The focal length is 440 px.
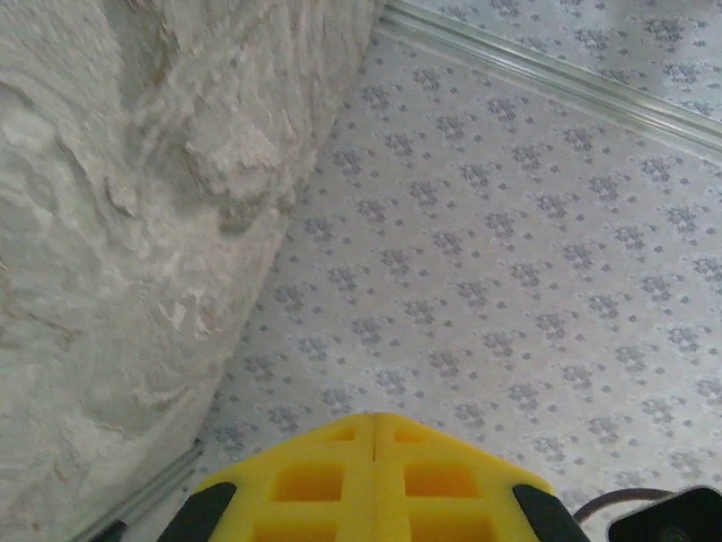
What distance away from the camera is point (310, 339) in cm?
68.2

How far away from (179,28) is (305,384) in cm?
53.3

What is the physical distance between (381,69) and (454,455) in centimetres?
73.5

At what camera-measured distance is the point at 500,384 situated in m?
0.675

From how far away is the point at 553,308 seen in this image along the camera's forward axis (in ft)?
2.238

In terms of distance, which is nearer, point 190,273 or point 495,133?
point 190,273

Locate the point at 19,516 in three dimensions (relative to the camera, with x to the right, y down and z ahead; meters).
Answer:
(-0.221, 0.156, 0.280)

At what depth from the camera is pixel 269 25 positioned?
13.19 inches

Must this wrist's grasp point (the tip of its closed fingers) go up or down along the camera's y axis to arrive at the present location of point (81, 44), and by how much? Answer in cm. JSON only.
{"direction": "up", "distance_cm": 13.1}

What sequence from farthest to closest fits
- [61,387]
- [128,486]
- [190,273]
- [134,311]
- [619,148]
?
[619,148] → [128,486] → [190,273] → [134,311] → [61,387]

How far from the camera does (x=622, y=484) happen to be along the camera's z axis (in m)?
0.661

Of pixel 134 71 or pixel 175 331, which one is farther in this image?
pixel 175 331

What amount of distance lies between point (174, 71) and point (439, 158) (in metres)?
0.509

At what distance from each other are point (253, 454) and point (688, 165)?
2.676ft

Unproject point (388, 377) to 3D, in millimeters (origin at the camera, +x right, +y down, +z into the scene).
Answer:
(34, 162, 677)

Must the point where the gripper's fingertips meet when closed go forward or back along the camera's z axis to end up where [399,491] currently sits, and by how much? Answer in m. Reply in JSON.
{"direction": "back", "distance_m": 0.031}

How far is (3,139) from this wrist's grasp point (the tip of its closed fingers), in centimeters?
18.2

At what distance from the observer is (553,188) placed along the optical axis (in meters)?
0.695

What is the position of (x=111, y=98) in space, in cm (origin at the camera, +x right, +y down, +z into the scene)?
(-12.4, -8.4, 21.3)

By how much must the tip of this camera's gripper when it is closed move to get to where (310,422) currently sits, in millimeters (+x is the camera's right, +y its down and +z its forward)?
(-86, 195, 580)

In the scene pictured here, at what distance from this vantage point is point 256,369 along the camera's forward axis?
67.8 cm

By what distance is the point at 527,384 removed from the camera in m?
0.674

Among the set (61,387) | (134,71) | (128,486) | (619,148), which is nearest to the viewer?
(134,71)

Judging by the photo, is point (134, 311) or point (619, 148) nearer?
point (134, 311)

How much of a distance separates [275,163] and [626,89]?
1.842 feet

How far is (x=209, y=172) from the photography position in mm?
339

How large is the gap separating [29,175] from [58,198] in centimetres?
2.1
